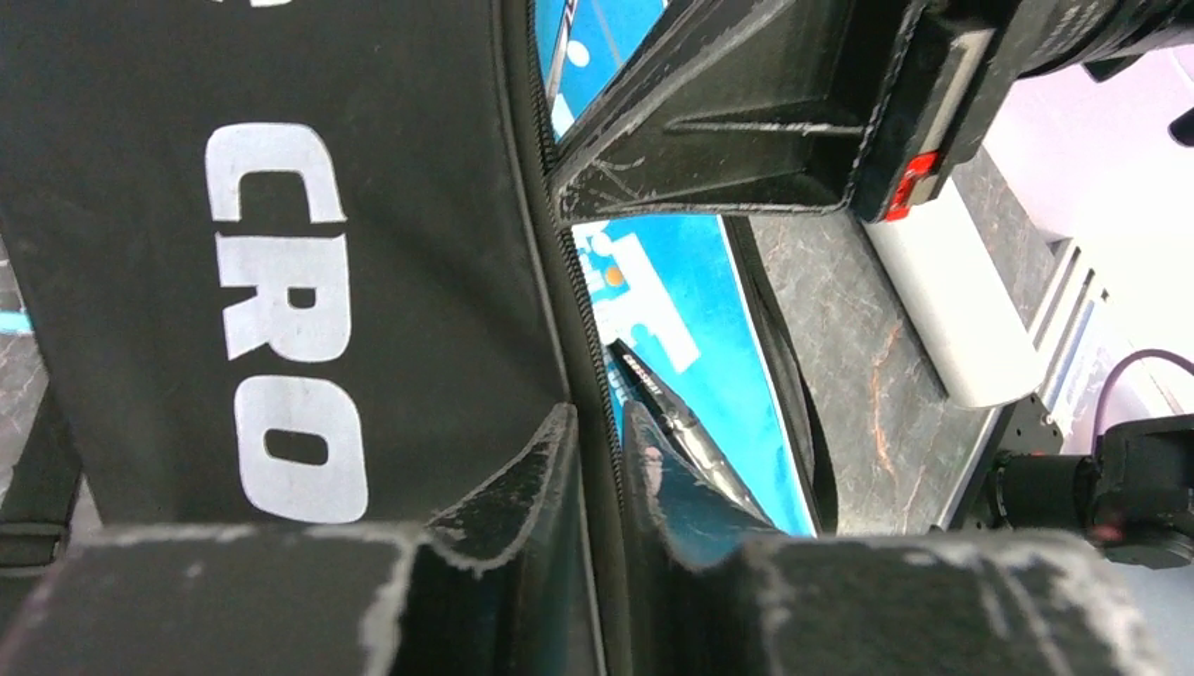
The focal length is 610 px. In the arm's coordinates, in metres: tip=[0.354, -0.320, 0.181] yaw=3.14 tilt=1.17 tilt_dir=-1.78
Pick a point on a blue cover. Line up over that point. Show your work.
Blue cover: at (665, 285)
Where the gripper would land: (591, 418)
Gap right in the picture ≈ 0.116 m
Gap up in the picture ≈ 0.098 m
Picture right, in the arm's axes = (cos(yaw), sin(yaw)) = (cos(3.14), sin(3.14)) = (-1.000, 0.002)
Picture up, in the arm's axes = (-sin(yaw), cos(yaw)) = (-0.002, -1.000)
Move = gap right × picture right + gap up × picture up = 0.116 × (-1.000, 0.002) + 0.098 × (-0.002, -1.000) = (-0.116, -0.098) m
Target = tip + move = (0.354, -0.320) + (-0.116, -0.098) = (0.238, -0.418) m
Distance to move = √((-0.116)² + (-0.098)²) = 0.152 m
Lined up already (within 0.02 m)? 0.152 ≥ 0.02, so no
